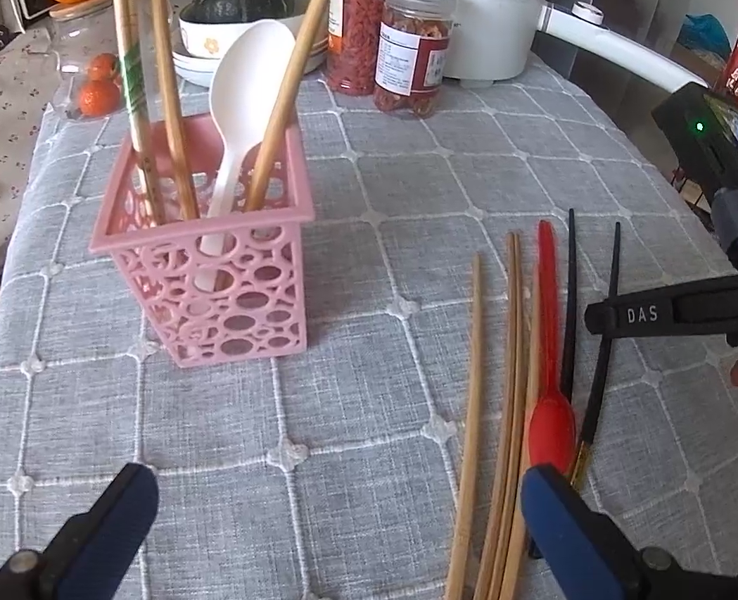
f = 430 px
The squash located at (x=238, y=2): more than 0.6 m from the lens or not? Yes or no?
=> no
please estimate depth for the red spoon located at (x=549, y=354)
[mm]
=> 221 mm
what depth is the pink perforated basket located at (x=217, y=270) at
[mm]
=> 152 mm
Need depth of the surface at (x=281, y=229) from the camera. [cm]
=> 14.5 cm
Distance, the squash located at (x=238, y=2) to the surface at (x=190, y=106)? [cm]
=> 11.0 cm
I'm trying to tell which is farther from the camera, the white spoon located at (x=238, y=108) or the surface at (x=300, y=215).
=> the white spoon located at (x=238, y=108)
